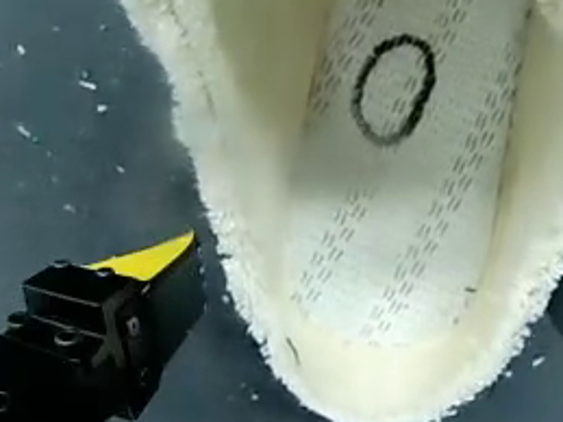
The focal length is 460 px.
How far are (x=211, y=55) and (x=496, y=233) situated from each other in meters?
0.095

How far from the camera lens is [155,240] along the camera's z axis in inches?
6.24

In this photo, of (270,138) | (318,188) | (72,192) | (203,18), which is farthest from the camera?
(72,192)

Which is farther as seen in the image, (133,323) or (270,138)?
(270,138)

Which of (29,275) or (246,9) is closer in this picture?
(246,9)

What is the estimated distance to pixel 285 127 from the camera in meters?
0.117

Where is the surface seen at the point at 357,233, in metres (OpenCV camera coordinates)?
(0.022, 0.007, 0.133)

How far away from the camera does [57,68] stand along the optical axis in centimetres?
15.2

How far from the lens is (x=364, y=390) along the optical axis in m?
0.117

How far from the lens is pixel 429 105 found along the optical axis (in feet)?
0.403

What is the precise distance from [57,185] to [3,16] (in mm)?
72

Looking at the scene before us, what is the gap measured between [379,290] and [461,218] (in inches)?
1.29

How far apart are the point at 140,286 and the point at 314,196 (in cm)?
6.0

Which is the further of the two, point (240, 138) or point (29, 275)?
point (29, 275)

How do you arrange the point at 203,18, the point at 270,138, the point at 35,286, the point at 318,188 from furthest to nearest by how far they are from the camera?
the point at 318,188, the point at 270,138, the point at 35,286, the point at 203,18

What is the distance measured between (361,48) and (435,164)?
0.130 feet

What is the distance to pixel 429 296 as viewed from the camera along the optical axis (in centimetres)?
13.4

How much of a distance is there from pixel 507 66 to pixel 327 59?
5.3 centimetres

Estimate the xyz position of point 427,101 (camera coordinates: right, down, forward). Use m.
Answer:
(0.041, -0.031, 0.123)

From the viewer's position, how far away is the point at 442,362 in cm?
11.6

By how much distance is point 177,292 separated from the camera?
0.108m

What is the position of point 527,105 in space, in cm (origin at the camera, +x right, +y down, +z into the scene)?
(6.5, -2.6, 10.7)

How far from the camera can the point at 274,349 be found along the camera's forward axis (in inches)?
4.23
